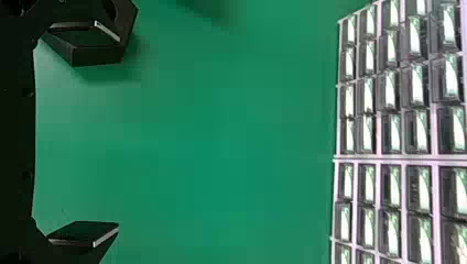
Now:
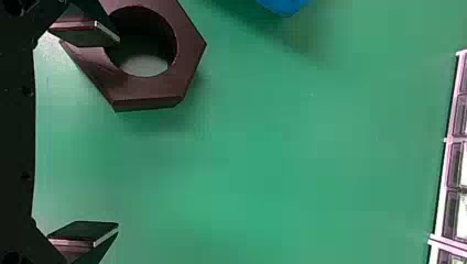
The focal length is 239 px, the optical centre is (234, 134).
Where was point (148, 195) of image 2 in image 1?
[106, 128]
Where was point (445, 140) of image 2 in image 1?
[336, 86]
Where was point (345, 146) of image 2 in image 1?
[260, 91]
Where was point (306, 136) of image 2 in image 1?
[228, 84]
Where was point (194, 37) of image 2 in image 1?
[126, 2]
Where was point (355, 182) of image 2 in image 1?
[271, 117]
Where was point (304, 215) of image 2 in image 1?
[234, 142]
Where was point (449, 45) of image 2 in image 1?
[332, 16]
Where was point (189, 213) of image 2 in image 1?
[142, 142]
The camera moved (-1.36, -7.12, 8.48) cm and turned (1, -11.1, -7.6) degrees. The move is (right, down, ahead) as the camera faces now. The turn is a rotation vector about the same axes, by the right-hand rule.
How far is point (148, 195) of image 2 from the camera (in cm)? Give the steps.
Match in image 1: (106, 128)
Lens distortion: small
Corrected for the turn = (106, 128) rotated by (-1, 11.1, 7.6) degrees = (162, 120)
Parallax in y = 120 − 195 = -75 px
Pixels from centre = 120 − 134 = -14 px
Depth = (focal length × move down − pixels from centre × move ahead) / parallax = (239 × (-7.12) − (-14) × 8.48) / (-75) = (-1701.68 − (-118.72)) / (-75) = -1582.96 / (-75) = 21.1 cm
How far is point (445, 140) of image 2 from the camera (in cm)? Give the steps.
Match in image 1: (336, 86)
Lens distortion: small
Corrected for the turn = (336, 86) rotated by (-1, 11.1, 7.6) degrees = (402, 104)
Parallax in x = 402 − 445 = -43 px
Pixels from centre = 402 − 234 = 168 px
Depth = (focal length × move right − pixels from centre × move ahead) / parallax = (239 × (-1.36) − 168 × 8.48) / (-43) = (-325.04 − 1424.64) / (-43) = -1749.68 / (-43) = 40.7 cm
